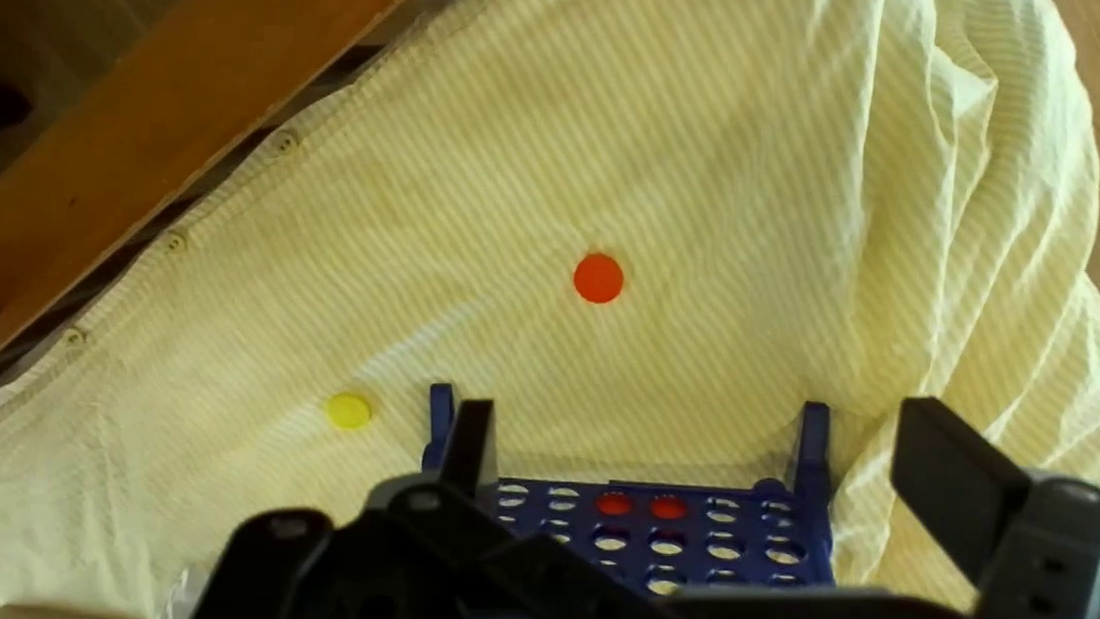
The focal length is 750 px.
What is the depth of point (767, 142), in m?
0.425
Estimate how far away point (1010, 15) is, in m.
0.494
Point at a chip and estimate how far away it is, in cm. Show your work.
Location: (597, 278)
Edges: (581, 261), (616, 297)
Span in pixels = sqrt((616 - 581)**2 + (297 - 261)**2) = 50 px
Actual span ~ 3.3 cm
Distance from the camera = focal length * actual span / span in pixels = 750 * 3.3 / 50 = 49.5 cm
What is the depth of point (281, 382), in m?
0.549
